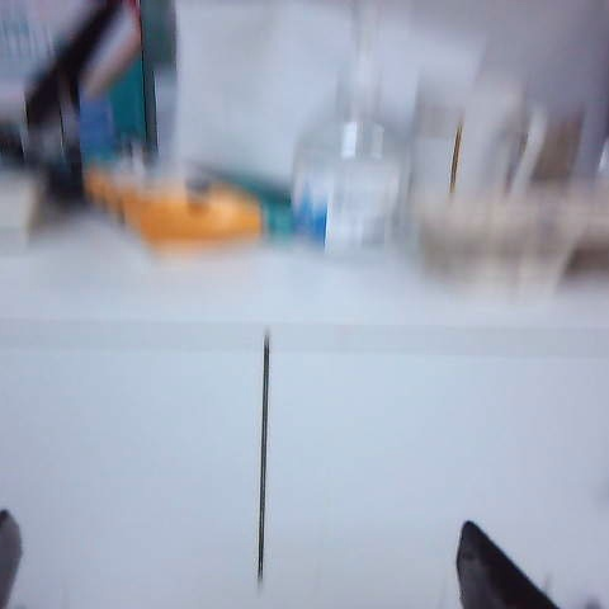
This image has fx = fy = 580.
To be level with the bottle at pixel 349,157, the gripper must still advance 0.316 m.
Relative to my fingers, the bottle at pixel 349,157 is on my right.
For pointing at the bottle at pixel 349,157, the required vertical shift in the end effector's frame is down.
